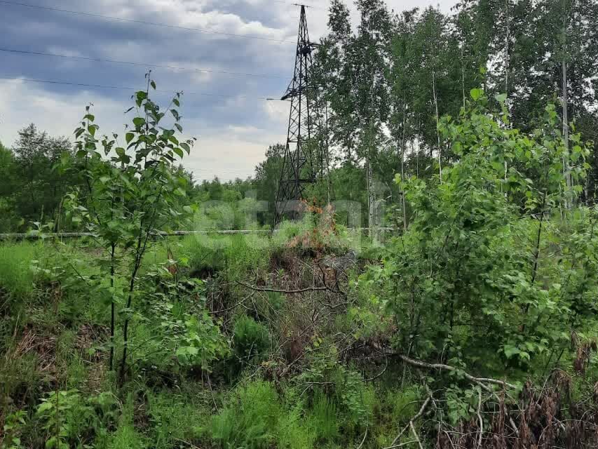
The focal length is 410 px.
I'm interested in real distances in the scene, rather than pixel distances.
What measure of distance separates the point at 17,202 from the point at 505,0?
2810 centimetres

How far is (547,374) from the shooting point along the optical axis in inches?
150

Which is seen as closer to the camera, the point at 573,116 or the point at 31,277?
the point at 31,277

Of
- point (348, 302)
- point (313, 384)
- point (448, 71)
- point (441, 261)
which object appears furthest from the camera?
point (448, 71)

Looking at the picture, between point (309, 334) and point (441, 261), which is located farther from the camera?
point (309, 334)

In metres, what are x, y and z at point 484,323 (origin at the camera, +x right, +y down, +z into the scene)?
(1.71, 0.91, 3.85)

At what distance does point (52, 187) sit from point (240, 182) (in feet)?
108

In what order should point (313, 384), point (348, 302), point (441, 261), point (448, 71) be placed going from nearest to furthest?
point (441, 261)
point (313, 384)
point (348, 302)
point (448, 71)

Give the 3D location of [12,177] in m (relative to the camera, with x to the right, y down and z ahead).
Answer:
(-16.69, -2.72, 23.77)

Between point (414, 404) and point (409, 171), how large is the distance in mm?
20802

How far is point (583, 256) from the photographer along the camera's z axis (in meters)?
3.66

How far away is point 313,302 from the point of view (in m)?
5.78

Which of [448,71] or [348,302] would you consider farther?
[448,71]

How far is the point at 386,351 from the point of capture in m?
4.49

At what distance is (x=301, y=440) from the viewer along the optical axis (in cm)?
360

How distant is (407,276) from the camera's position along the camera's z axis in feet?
12.3

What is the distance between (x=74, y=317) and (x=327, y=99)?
19.7 meters

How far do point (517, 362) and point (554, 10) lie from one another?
22.3 meters

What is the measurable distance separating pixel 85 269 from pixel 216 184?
40878 millimetres

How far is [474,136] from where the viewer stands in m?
3.68

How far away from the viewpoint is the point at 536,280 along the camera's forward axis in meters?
4.22

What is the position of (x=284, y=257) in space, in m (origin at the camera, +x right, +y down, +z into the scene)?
(-0.24, 0.56, 7.15)

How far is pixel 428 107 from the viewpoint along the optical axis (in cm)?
2146
